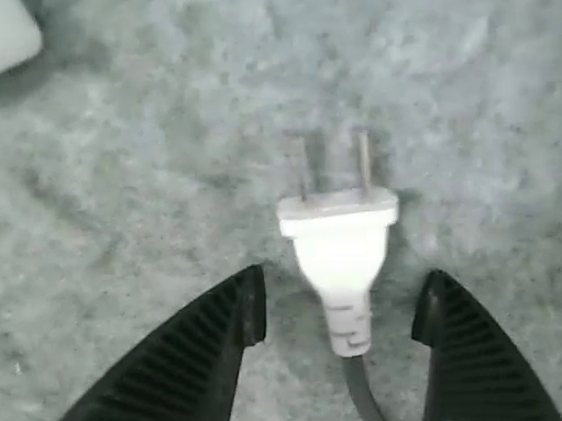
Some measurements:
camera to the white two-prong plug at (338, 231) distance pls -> Depth: 11.1 cm.
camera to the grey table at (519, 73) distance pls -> Depth: 9.9 cm.
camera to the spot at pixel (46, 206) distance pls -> Depth: 12.2 cm.
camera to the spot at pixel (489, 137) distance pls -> Depth: 10.6 cm.
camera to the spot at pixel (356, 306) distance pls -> Depth: 12.0 cm.
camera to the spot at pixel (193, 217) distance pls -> Depth: 12.0 cm.
